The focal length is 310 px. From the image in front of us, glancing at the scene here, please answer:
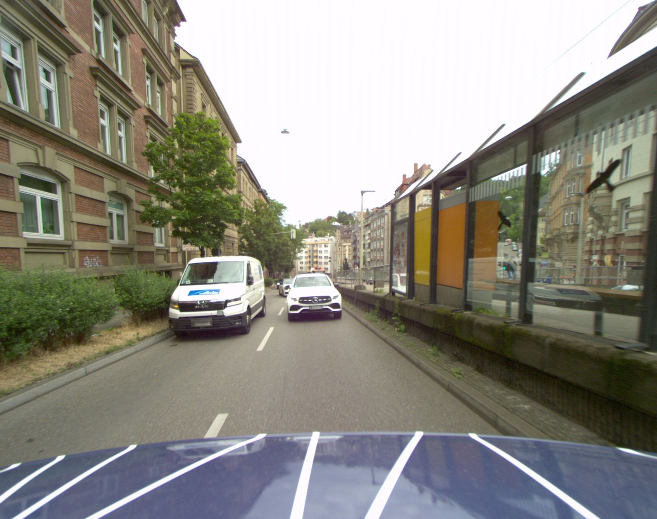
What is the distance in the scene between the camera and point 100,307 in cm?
610

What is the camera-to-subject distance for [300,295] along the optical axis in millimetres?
10370

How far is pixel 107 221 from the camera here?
1172 cm

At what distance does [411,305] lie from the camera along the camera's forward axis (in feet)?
22.9

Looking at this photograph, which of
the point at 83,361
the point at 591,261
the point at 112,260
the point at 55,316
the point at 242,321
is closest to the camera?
the point at 55,316

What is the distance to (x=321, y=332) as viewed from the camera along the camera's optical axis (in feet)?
28.4

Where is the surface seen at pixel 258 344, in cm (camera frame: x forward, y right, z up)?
(745, -174, -214)

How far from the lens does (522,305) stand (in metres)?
3.40

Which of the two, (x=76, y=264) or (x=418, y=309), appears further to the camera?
(x=76, y=264)

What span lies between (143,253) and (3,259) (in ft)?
22.4

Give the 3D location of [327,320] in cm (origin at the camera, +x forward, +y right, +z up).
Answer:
(1108, -1, -225)

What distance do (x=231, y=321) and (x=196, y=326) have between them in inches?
32.7

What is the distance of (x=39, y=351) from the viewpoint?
5110 mm

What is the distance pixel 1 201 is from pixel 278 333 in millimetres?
7843

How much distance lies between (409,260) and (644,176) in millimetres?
22498

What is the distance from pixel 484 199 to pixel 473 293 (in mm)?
1382

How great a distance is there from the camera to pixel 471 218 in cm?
452

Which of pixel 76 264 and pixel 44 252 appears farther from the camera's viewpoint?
pixel 76 264

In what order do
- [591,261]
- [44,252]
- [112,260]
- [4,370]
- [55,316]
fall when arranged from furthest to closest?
1. [591,261]
2. [112,260]
3. [44,252]
4. [55,316]
5. [4,370]

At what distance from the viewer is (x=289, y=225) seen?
2957 inches

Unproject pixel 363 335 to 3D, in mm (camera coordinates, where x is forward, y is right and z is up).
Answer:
(8006, 947, -2041)

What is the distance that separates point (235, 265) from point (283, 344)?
9.80 ft

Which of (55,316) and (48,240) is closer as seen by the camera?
(55,316)
